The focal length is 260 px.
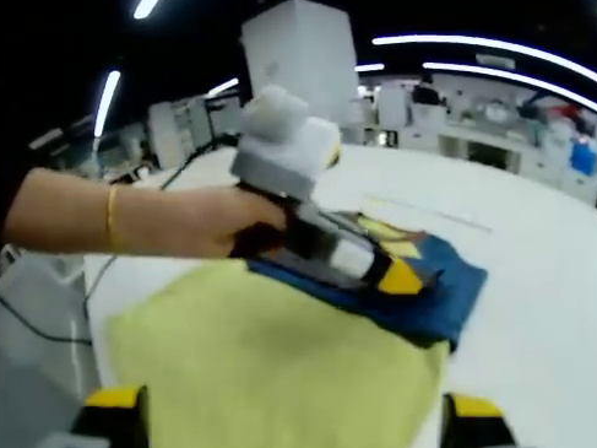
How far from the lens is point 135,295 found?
331 millimetres

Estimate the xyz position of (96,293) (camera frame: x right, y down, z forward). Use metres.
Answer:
(-0.368, 0.108, 0.350)

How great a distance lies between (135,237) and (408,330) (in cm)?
24.7

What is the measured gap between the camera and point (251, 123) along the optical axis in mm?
171

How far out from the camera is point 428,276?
0.275 metres

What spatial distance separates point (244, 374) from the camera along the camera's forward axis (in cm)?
19.6

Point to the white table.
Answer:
(549, 323)

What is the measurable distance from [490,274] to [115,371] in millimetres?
483

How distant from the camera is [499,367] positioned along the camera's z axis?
0.154m

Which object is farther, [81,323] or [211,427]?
[81,323]

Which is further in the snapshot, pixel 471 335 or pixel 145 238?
pixel 471 335

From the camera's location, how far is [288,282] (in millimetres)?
309

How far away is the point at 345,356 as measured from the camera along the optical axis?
0.665ft

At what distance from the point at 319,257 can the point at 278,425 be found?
0.133 meters

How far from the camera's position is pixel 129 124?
4375 mm

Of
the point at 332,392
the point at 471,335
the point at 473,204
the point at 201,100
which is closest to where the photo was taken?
the point at 332,392

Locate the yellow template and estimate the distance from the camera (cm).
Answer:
(269, 384), 18.4 cm

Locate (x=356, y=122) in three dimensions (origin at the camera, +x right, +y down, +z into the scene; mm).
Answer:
(610, -1111, 2577)

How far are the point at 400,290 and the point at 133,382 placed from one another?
0.912 ft
